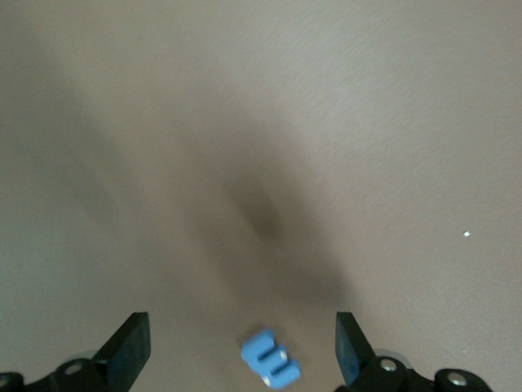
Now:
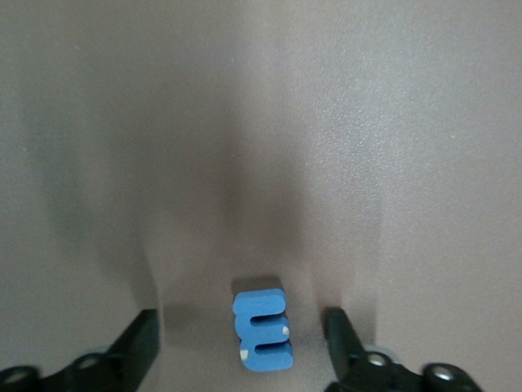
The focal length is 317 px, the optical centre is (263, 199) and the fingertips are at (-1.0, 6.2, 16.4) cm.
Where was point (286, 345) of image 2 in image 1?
[293, 361]
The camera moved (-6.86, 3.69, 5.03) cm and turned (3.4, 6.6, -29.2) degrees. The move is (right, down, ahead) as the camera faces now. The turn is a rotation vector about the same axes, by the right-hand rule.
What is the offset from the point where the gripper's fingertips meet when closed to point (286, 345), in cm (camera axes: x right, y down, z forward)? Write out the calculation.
Same point in image 1: (293, 361)
Lens distortion: small
Corrected for the turn = (293, 361) rotated by (-3.4, -6.6, 29.2) degrees = (167, 371)
Shift in x = 167 - 286 = -119 px
Pixels from centre = 167 - 263 = -96 px
Depth = (focal length * move right - pixels from centre * move ahead) / shift = (317 * (-6.86) - (-96) * 5.03) / (-119) = (-2174.62 - (-482.88)) / (-119) = -1691.74 / (-119) = 14.2 cm
Right of the camera = (x - centre x) * depth / focal length = (286 - 263) * 14.2 / 317 = 1.0 cm
Down from the camera = (y - centre y) * depth / focal length = (345 - 199) * 14.2 / 317 = 6.5 cm
From the fingertips = (right, down, depth) - fingertips = (1.0, 6.5, 14.2) - (-1.0, 6.2, 16.4) = (2.0, 0.3, -2.2) cm
Between the fingers? maybe
